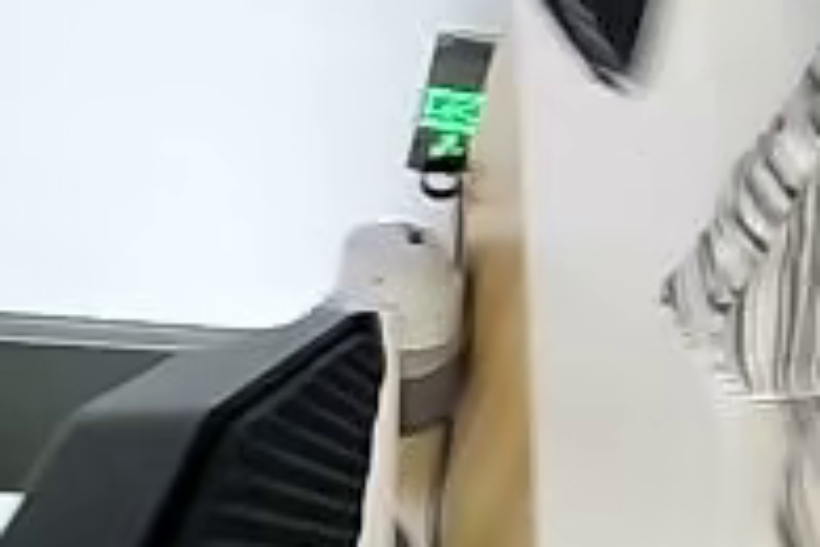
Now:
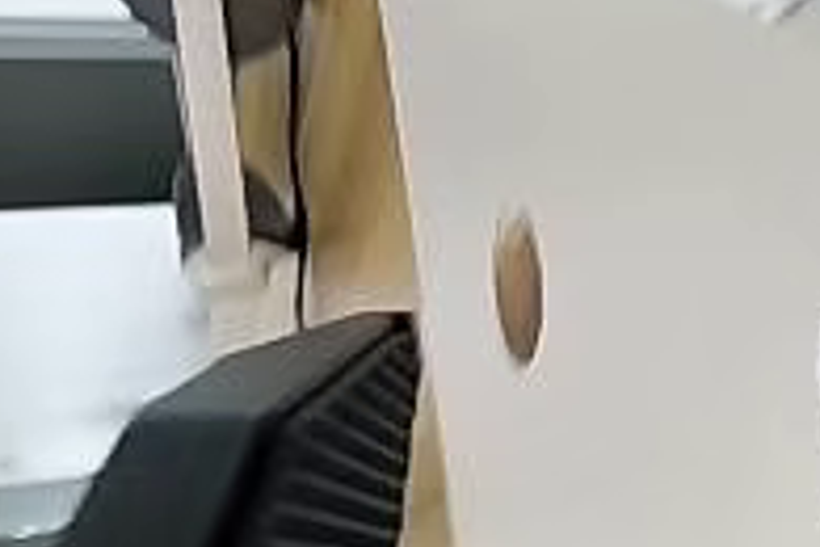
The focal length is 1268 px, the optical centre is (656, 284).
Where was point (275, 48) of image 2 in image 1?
[433, 426]
